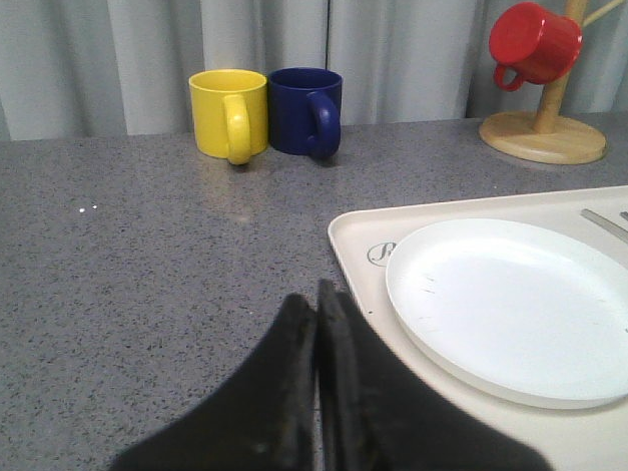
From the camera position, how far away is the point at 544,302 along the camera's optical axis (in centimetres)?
36.6

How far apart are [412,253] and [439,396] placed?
0.330 metres

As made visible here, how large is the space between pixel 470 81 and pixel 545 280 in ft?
1.223

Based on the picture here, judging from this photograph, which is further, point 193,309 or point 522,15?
point 522,15

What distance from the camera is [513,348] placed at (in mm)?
328

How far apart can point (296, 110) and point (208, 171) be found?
120 millimetres

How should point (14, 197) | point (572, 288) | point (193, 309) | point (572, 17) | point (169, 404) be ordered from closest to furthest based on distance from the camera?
point (169, 404) → point (193, 309) → point (572, 288) → point (14, 197) → point (572, 17)

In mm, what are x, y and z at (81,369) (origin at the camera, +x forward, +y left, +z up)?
(310, 144, -82)

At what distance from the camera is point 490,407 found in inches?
11.54

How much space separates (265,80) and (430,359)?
0.376 metres

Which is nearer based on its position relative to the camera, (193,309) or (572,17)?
(193,309)

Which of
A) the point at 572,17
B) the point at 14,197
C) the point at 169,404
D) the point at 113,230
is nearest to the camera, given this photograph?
the point at 169,404

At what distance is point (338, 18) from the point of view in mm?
582

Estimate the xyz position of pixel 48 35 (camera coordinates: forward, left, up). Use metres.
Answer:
(0.552, 0.300, 0.226)

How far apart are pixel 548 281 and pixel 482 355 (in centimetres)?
10.5

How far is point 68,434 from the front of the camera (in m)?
0.274

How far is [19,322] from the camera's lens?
34.3 cm

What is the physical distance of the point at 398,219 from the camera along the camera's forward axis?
459 mm

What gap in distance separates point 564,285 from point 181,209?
0.338 metres

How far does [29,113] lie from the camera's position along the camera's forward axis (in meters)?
0.587

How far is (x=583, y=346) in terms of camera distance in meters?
0.330

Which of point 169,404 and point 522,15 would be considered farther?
point 522,15

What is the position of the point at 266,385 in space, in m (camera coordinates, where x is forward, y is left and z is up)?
(0.079, 0.007, -0.024)
